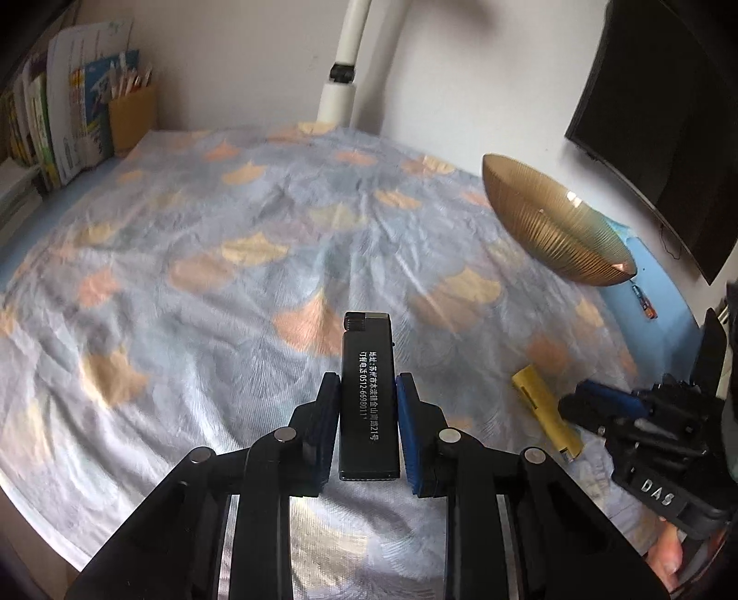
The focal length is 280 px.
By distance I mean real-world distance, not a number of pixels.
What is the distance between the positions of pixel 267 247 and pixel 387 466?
0.591 feet

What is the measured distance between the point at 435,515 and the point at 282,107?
52.2 cm

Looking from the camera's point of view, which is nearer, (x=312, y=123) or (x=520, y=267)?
(x=520, y=267)

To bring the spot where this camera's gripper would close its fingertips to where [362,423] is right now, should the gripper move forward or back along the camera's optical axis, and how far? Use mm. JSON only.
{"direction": "back", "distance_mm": 27}

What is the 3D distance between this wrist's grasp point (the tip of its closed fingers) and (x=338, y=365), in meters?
0.032

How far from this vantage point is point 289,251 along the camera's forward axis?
0.213 metres

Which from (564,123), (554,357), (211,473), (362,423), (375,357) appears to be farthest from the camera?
(564,123)

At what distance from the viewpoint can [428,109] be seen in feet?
1.184

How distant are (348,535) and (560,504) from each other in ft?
0.309

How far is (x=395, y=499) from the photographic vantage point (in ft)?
0.375

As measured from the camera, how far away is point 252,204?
242mm

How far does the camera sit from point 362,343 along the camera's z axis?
129 millimetres

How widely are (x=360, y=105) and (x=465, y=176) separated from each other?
0.666 ft

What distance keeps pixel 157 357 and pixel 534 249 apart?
1.130ft

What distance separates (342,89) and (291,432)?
37.7 centimetres

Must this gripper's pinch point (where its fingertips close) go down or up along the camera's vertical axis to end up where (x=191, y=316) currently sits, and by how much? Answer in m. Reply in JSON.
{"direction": "up", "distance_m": 0.030}

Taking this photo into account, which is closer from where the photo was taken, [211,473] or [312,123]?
[211,473]

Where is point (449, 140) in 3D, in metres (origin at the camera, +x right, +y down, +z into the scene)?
(0.140, -0.279, 0.396)

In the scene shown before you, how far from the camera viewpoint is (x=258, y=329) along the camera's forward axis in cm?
16.3

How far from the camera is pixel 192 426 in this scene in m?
0.116

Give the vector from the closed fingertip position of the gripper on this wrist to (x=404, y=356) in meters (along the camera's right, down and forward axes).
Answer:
(0.024, -0.005, 0.043)

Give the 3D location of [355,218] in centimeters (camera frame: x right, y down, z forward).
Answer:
(-1.0, -8.6, 26.3)

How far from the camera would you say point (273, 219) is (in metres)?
0.234

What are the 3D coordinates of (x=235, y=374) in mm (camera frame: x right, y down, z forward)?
(-71, 36, 141)

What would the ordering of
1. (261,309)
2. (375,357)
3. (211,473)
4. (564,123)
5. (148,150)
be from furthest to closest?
(564,123) > (148,150) > (261,309) > (375,357) > (211,473)

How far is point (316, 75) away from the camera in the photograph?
32.0 centimetres

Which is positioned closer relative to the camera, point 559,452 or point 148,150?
point 559,452
